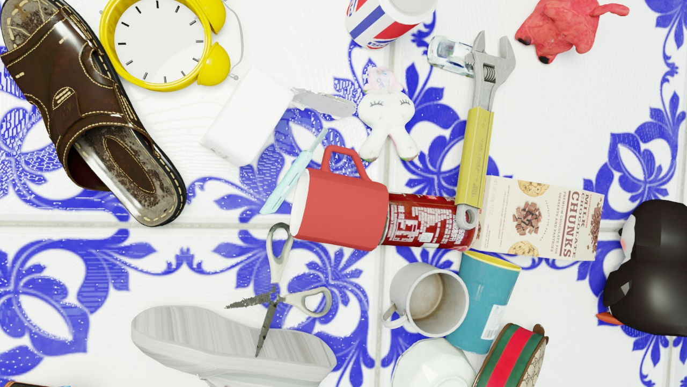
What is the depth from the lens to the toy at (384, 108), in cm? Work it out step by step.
Opposite edges: (372, 67), (375, 160)
Actual size parallel to the image plane ≈ 11.7 cm
Size in the image = √((375 − 372)² + (160 − 67)²) = 93 px
Focal length ≈ 490 px
Distance from the camera = focal length × actual size / size in the image = 490 × 11.7 / 93 = 61.6 cm
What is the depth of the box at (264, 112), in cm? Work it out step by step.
Opposite edges: (200, 144), (355, 108)
Actual size parallel to the image plane ≈ 18.0 cm
Size in the image = √((355 − 200)² + (144 − 108)²) = 159 px
Distance from the camera = focal length × actual size / size in the image = 490 × 18.0 / 159 = 55.5 cm
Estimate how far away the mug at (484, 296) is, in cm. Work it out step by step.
Opposite edges: (494, 256), (461, 349)
Actual size parallel to the image plane ≈ 13.0 cm
Size in the image = √((494 − 461)² + (349 − 256)²) = 99 px
Distance from the camera = focal length × actual size / size in the image = 490 × 13.0 / 99 = 64.3 cm
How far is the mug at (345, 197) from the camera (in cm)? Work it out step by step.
Opposite edges: (350, 149), (333, 244)
Actual size parallel to the image plane ≈ 11.6 cm
Size in the image = √((350 − 333)² + (244 − 149)²) = 97 px
Distance from the camera = focal length × actual size / size in the image = 490 × 11.6 / 97 = 58.6 cm
